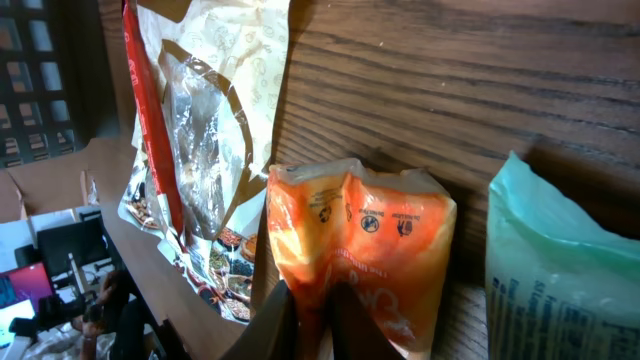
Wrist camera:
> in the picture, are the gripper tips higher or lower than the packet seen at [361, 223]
lower
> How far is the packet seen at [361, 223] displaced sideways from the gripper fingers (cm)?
right 1.2 cm
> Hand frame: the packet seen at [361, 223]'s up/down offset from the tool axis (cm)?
up 2.4 cm
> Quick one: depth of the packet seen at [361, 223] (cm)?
8.7 cm
